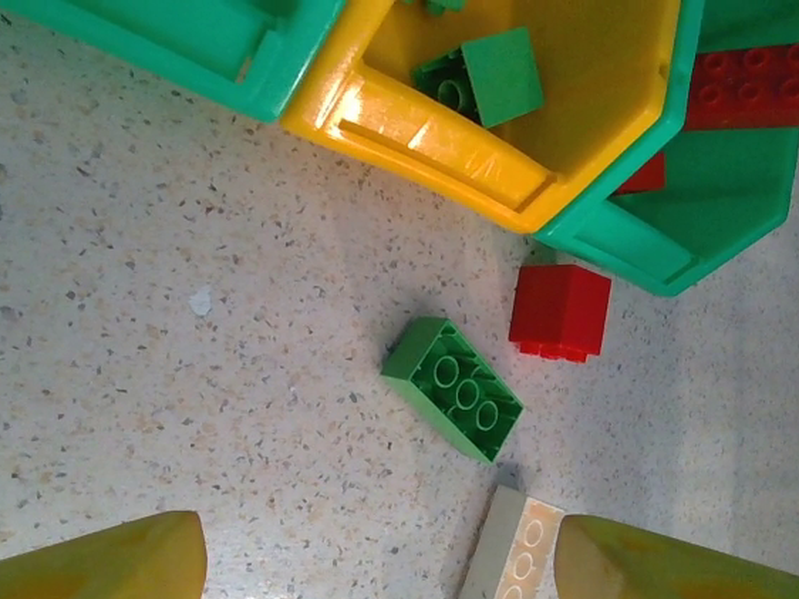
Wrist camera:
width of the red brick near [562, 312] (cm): 4
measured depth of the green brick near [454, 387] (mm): 232
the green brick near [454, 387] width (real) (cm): 3
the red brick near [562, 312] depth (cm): 25
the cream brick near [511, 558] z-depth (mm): 259
